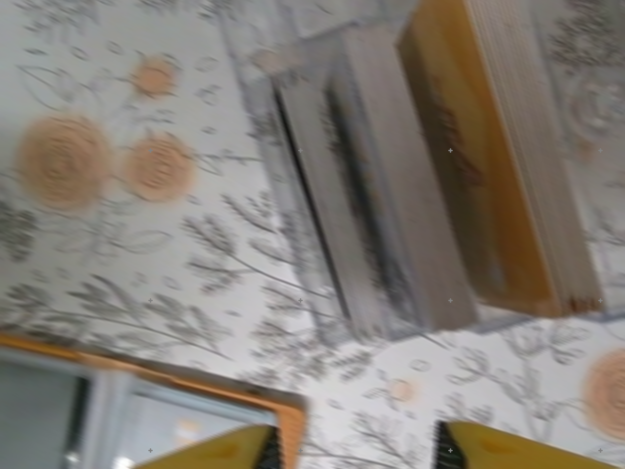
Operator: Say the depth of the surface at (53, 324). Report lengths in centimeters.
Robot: 22.7 cm.
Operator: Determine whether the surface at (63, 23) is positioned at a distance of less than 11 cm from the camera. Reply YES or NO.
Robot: NO.
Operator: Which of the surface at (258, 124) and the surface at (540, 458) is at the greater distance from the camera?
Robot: The surface at (258, 124).
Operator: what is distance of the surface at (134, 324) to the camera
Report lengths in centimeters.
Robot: 22.3 cm.
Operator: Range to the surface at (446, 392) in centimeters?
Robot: 20.8 cm.
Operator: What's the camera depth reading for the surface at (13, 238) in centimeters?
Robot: 22.8 cm.
